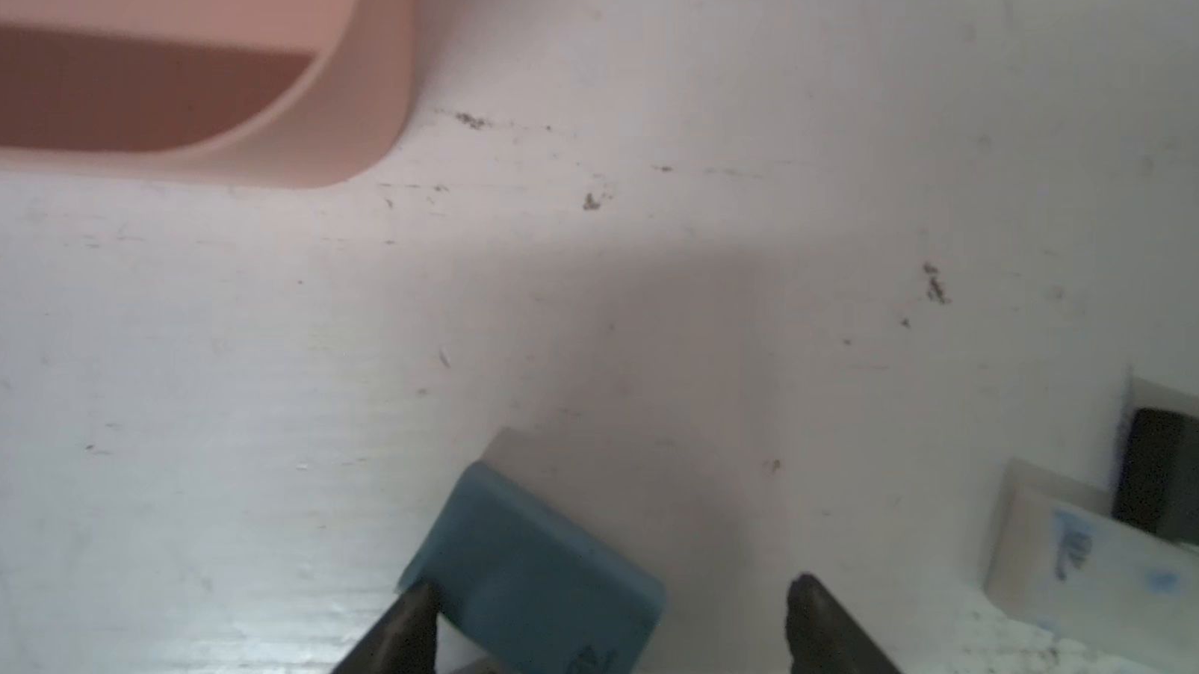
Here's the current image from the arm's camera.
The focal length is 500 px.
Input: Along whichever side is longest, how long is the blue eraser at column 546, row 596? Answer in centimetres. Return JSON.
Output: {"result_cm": 4.4}
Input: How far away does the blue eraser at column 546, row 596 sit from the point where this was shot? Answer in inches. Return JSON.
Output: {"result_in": 3.7}
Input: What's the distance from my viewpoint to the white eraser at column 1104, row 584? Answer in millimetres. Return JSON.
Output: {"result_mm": 103}
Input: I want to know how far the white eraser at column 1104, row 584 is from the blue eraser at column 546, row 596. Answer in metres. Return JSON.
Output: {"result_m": 0.114}
